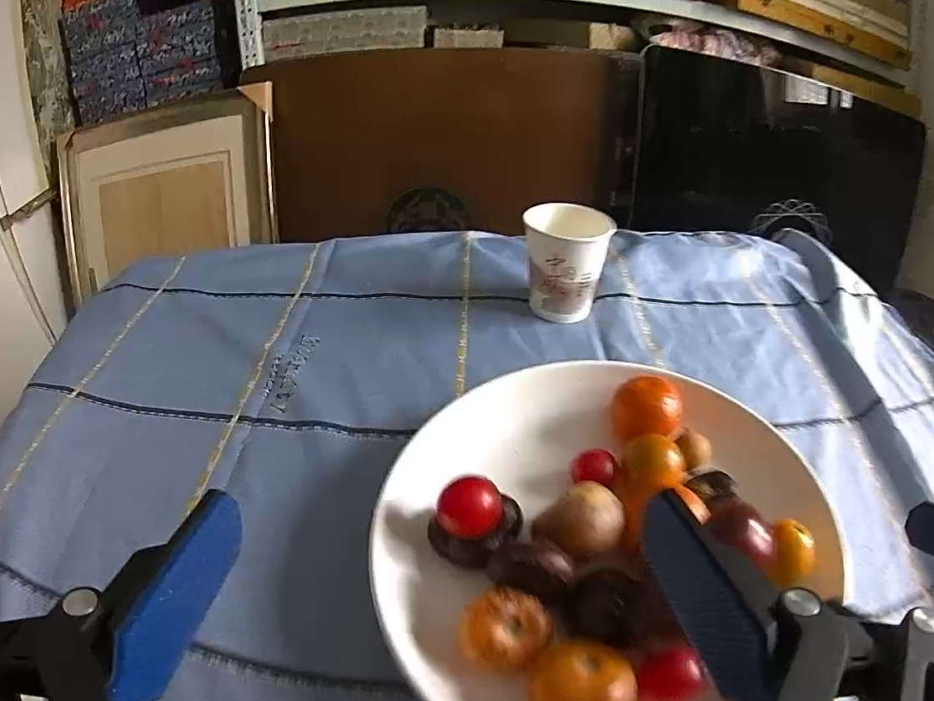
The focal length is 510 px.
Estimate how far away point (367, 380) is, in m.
0.374
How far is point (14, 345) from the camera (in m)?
1.037
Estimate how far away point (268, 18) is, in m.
1.011
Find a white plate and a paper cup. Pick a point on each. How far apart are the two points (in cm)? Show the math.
White plate: at (519, 429), depth ≈ 31.1 cm
Paper cup: at (579, 255), depth ≈ 38.2 cm
Offset across the image ≈ 13.6 cm
Depth offset = 38.2 - 31.1 = 7.1 cm
Straight-line distance = √(offset across the image² + depth offset²) = √(13.6² + 7.1²) = 15.3 cm
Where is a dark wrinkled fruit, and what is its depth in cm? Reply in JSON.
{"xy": [538, 568], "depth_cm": 20.6}
